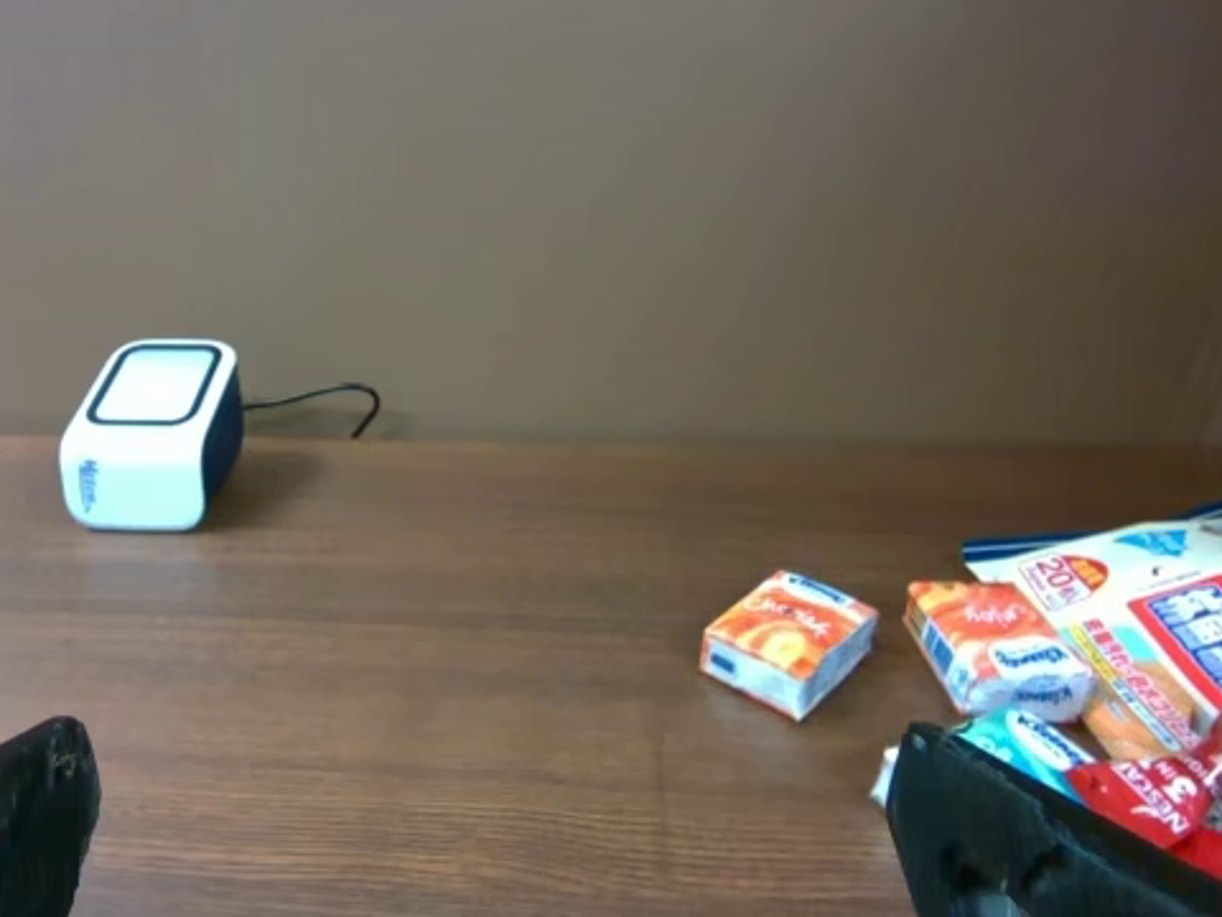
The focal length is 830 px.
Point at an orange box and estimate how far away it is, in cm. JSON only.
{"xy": [787, 640], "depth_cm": 36.7}
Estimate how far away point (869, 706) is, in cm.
37.0
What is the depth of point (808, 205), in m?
0.565
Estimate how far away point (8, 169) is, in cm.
57.8
